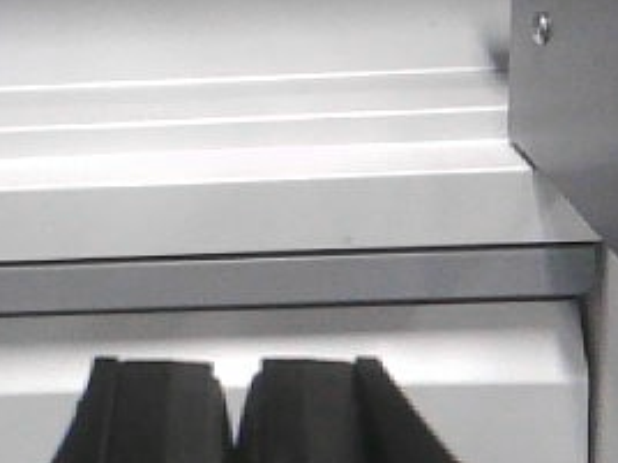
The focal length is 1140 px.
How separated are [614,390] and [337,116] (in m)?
0.119

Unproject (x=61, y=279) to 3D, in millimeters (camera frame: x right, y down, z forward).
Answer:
(-76, 15, 348)

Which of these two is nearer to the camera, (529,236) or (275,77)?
(529,236)

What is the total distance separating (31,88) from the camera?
16.06 inches

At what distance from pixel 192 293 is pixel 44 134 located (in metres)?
0.072

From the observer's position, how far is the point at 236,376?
355 millimetres

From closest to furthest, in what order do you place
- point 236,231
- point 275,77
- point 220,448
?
1. point 220,448
2. point 236,231
3. point 275,77

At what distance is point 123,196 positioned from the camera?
33.3 centimetres

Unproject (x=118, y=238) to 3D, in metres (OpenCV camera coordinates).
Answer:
(-0.057, 0.002, 0.338)

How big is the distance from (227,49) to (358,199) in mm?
137

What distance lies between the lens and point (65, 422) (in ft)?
1.190

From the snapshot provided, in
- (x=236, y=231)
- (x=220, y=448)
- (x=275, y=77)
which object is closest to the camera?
(x=220, y=448)

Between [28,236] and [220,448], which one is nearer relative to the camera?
[220,448]

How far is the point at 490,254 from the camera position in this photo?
1.128 feet

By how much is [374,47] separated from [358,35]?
1.7 cm

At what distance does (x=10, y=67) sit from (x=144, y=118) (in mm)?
87

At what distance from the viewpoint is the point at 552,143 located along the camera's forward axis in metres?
0.307

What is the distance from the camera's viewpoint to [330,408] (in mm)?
102

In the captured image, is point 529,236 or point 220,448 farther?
point 529,236

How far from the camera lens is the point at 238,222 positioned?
1.102 feet

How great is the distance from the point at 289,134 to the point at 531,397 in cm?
10.9

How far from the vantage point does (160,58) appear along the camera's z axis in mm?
436

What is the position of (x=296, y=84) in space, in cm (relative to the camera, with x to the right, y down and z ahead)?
(-0.5, -5.2, 40.3)
